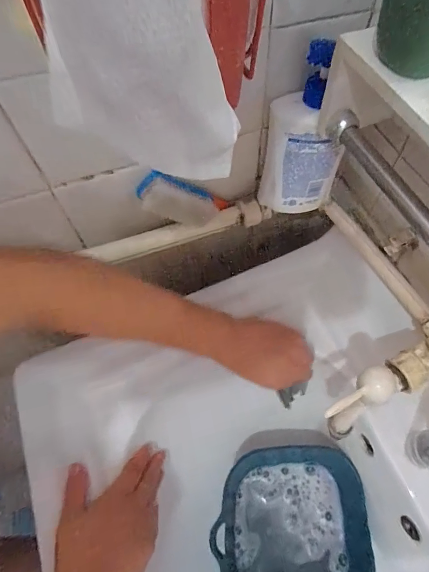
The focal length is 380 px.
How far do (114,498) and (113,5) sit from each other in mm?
447

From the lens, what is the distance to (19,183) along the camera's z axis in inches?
13.77

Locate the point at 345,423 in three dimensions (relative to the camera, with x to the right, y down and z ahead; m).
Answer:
(0.127, 0.127, 0.355)

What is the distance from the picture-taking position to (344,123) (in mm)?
312

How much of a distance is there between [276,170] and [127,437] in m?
0.341

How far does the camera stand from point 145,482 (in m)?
0.460

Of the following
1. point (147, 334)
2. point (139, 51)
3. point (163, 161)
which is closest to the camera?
point (139, 51)

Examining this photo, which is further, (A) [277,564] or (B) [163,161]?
(A) [277,564]

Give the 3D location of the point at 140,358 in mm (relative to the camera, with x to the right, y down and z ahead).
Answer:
(-83, 84, 491)

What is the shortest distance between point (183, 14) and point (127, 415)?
428 mm

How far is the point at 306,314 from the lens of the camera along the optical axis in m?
0.501

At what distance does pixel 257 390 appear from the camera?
571mm

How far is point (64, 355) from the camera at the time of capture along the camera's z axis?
48.2 cm

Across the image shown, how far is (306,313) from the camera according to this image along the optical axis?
0.501 metres

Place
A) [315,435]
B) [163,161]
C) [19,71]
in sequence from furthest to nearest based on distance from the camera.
[315,435] > [19,71] > [163,161]

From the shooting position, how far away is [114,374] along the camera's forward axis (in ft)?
1.585

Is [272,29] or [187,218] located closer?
[272,29]

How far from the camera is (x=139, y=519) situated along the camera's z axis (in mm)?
434

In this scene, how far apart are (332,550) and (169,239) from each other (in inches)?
17.52

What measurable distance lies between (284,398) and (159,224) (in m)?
0.279

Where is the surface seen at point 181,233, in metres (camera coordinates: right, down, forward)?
(-0.033, -0.064, 0.442)

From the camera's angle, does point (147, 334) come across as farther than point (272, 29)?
Yes

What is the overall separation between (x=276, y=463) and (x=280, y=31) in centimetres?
52.9
